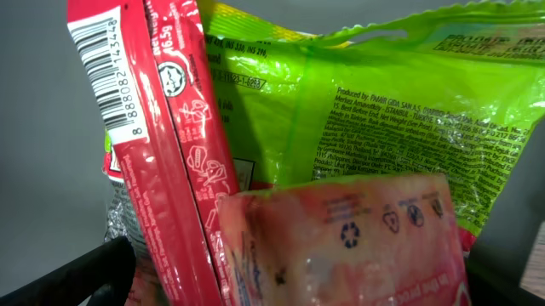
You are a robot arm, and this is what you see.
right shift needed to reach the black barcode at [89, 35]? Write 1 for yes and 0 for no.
0
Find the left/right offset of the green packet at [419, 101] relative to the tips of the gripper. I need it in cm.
Just about 5.0 cm to the right.
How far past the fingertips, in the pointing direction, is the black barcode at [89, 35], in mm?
Roughly 12 mm.
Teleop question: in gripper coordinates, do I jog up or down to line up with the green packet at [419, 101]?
Shift up.
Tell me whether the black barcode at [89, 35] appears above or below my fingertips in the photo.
The black barcode at [89, 35] appears above the fingertips in the photo.
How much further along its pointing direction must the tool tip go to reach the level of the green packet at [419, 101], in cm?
2.0 cm more.
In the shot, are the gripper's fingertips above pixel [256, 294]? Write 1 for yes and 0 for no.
1.
